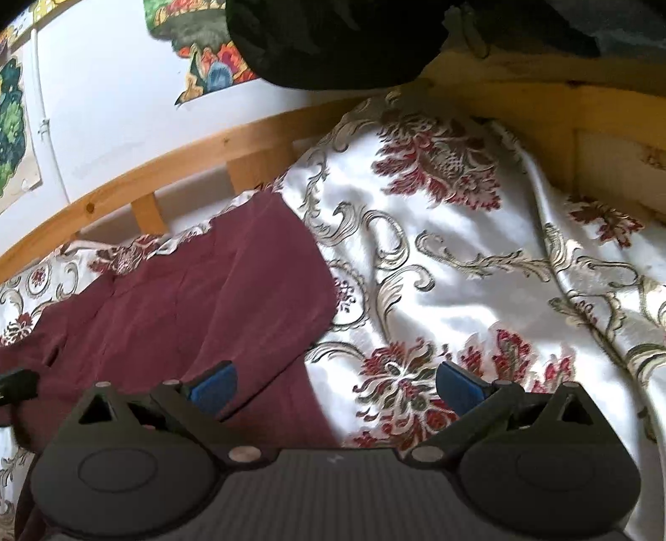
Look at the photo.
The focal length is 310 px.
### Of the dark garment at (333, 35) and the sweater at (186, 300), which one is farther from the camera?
the sweater

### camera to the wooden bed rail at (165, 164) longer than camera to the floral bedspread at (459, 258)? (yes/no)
yes

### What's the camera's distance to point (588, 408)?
5.9 centimetres

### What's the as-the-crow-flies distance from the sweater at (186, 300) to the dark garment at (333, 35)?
31.4 centimetres

